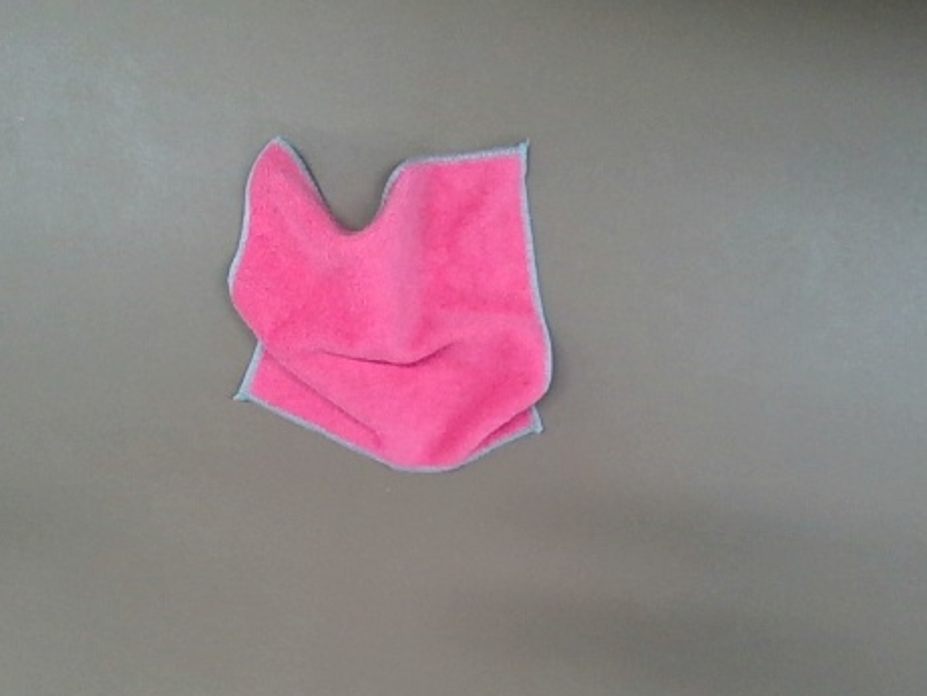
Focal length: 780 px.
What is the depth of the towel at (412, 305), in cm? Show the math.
Physical size: about 21.3 cm
Edges: (233, 302), (539, 308)
Size in pixels = sqrt((539 - 233)^2 + (308 - 302)^2) = 306 px
Distance = focal length * physical size / size in pixels = 780 * 21.3 / 306 = 54.3 cm
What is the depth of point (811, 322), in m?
0.549
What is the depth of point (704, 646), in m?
0.600
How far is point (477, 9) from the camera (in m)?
0.510
